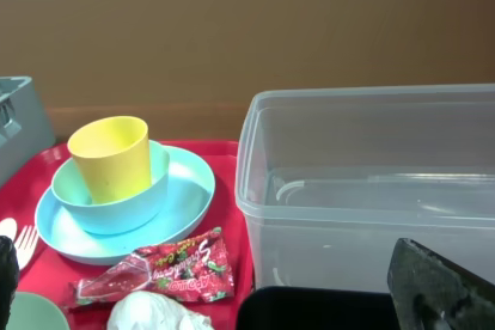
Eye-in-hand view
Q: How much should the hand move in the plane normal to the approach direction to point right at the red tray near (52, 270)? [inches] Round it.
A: 5 in to the left and 8 in down
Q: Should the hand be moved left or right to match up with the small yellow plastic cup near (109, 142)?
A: Left
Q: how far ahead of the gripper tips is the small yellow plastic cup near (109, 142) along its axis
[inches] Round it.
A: 10 in
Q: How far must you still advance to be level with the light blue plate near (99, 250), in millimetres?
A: 192 mm
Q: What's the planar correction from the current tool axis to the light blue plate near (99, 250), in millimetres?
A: 94 mm to the left and 184 mm down
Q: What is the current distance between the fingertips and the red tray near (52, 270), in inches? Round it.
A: 12 in
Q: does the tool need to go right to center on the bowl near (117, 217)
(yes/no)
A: No
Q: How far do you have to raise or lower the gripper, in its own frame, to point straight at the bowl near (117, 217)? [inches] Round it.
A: 6 in down
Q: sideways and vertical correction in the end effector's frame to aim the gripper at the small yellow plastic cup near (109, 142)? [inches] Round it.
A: 4 in to the left and 4 in down
